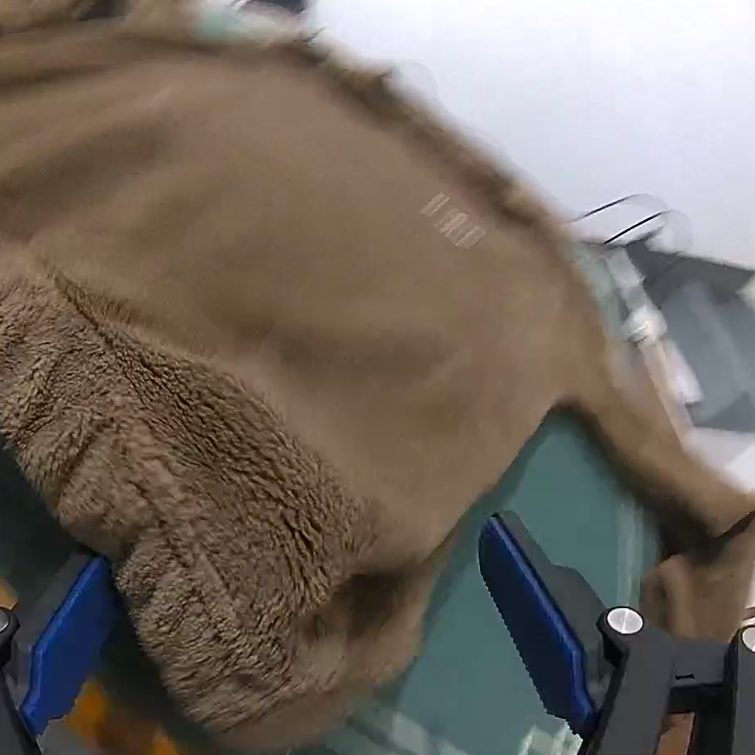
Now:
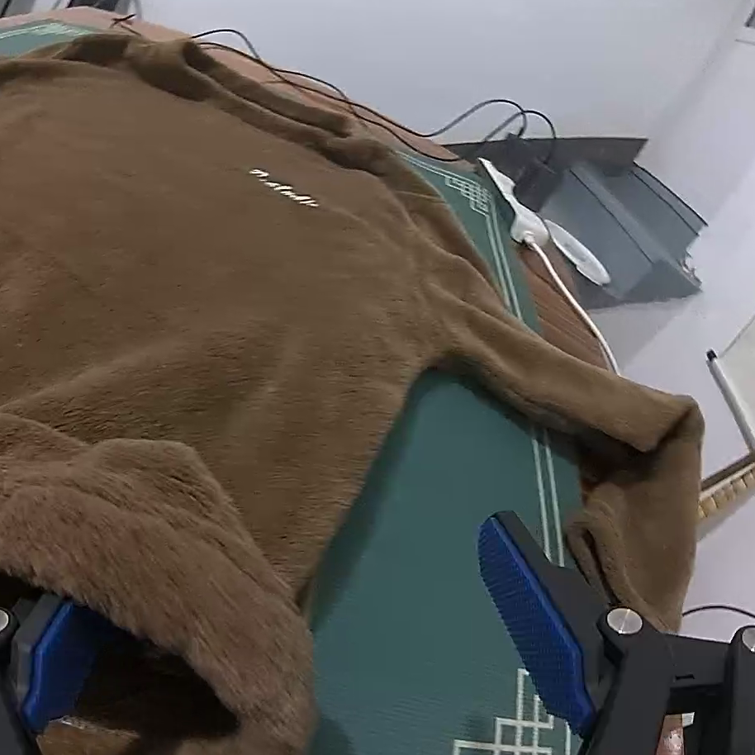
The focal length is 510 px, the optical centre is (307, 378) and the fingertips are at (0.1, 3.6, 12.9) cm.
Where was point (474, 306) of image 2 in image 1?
[602, 368]
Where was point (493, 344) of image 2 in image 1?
[614, 405]
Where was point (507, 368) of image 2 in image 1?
[621, 430]
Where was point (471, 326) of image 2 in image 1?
[598, 384]
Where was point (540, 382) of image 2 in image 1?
[644, 450]
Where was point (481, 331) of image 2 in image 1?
[606, 391]
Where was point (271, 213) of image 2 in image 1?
[443, 239]
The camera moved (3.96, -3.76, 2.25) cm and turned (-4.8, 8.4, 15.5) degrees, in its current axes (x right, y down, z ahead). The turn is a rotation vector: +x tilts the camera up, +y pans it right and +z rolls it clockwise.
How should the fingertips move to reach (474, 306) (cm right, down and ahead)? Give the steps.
Same point in image 1: (602, 368)
Lens distortion: too large to triangulate
Estimated depth: about 33.8 cm
Right of the camera: about 11.6 cm
Down from the camera: about -5.0 cm
From the fingertips = (right, down, depth) - fingertips = (11.6, -5.0, 33.8) - (0.1, 3.6, 12.9) = (11.5, -8.6, 20.9) cm
Between the fingers? no
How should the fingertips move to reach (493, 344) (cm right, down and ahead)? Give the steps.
Same point in image 1: (614, 405)
Lens distortion: too large to triangulate
Estimated depth: about 32.2 cm
Right of the camera: about 12.3 cm
Down from the camera: about -2.2 cm
From the fingertips = (right, down, depth) - fingertips = (12.3, -2.2, 32.2) - (0.1, 3.6, 12.9) = (12.2, -5.8, 19.3) cm
Between the fingers? no
